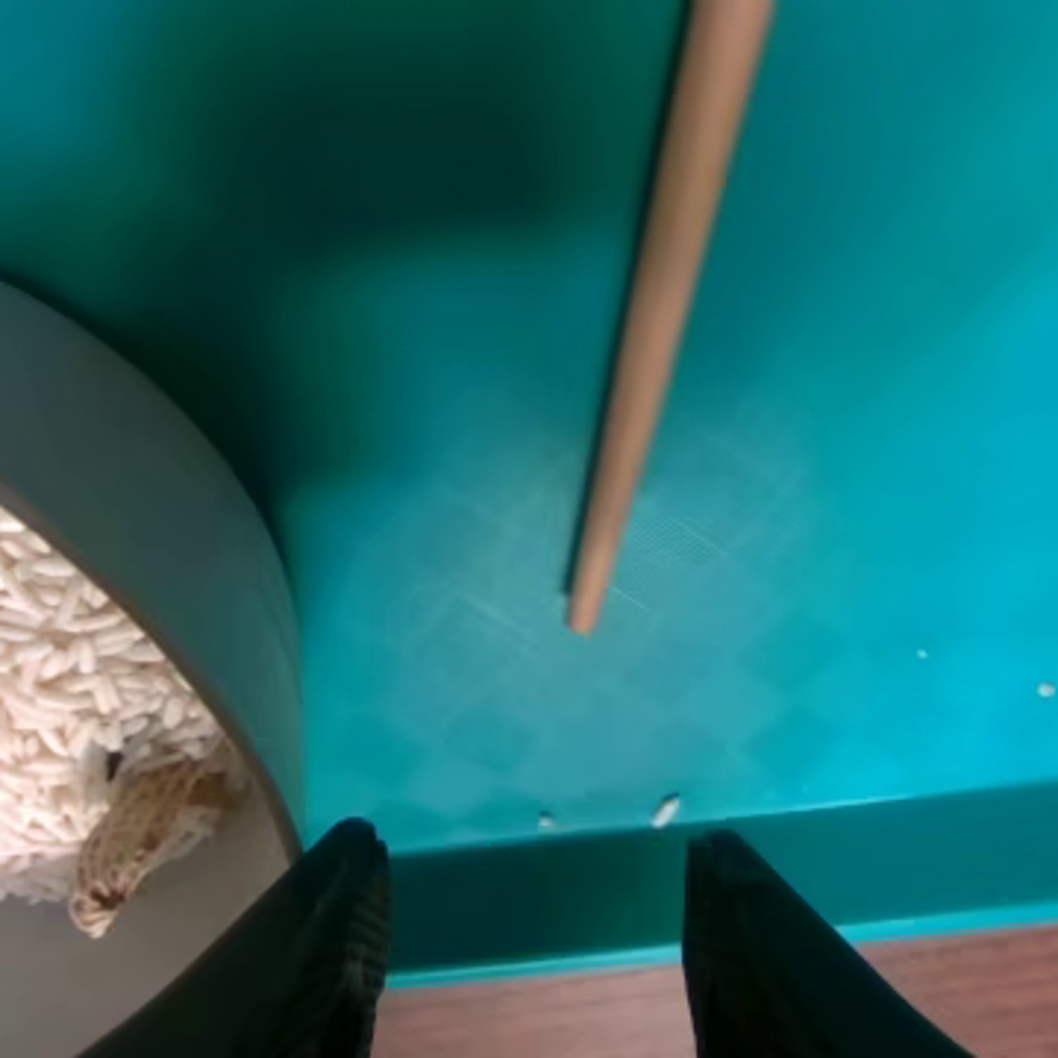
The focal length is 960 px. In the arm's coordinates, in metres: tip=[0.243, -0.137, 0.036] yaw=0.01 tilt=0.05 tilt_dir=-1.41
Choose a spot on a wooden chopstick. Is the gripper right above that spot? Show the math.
Wooden chopstick: pixel (697, 177)
Going straight down, the gripper lands at: (533, 623)
Offset right in the picture ≈ 0.017 m
Offset up in the picture ≈ 0.060 m
Picture right, in the arm's axes = (cos(yaw), sin(yaw)) = (cos(0.01), sin(0.01)) = (1.000, 0.010)
Picture up, in the arm's axes = (-sin(yaw), cos(yaw)) = (-0.010, 1.000)
Move = offset right × picture right + offset up × picture up = 0.017 × (1.000, 0.010) + 0.060 × (-0.010, 1.000) = (0.016, 0.060) m
Goal = tip + move = (0.243, -0.137) + (0.016, 0.060) = (0.259, -0.077) m
Distance to move = √(0.016² + 0.060²) = 0.062 m
Lined up (within 0.02 m)? 0.062 ≥ 0.02, so no
